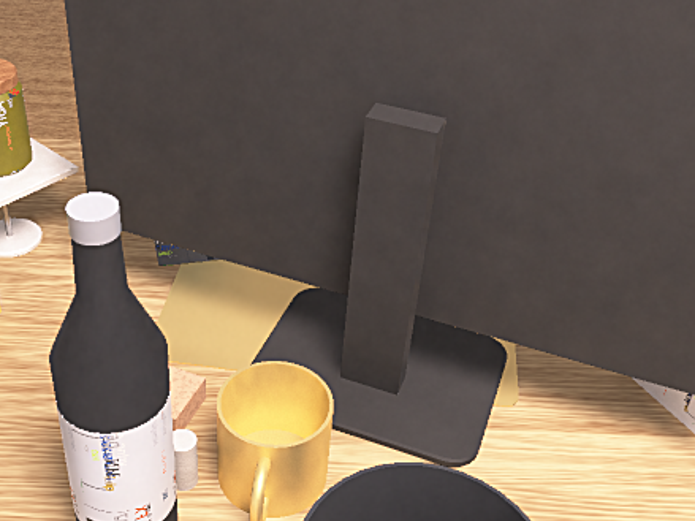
Input: Please report the distance between the lens and the spot at pixel (478,505). Give it in mm. Tell me briefly.
Output: Looks like 647 mm.
Input: What's the distance to the spot at pixel (130,228) from the camera position, in mm? Tell me briefly.
Output: Looks like 846 mm.
Input: How far off is the bottle located at (113,399) from the monitor located at (489,102), in mm? Tell me briefly.
Output: Around 334 mm, point to point.
